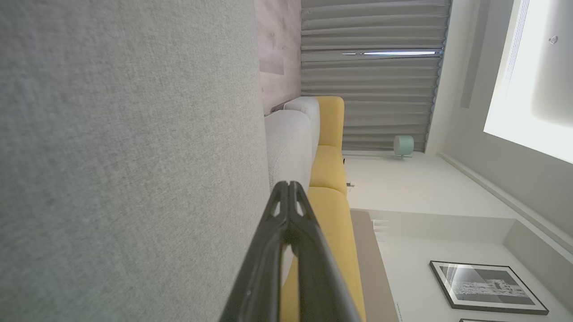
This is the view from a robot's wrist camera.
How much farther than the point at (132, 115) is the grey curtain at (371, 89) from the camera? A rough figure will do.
About 11ft
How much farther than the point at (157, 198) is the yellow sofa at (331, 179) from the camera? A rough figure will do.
About 6ft
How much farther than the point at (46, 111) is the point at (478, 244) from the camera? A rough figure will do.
About 6ft
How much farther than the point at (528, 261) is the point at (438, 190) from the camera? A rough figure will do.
About 2ft
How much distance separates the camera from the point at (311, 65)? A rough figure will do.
About 11ft
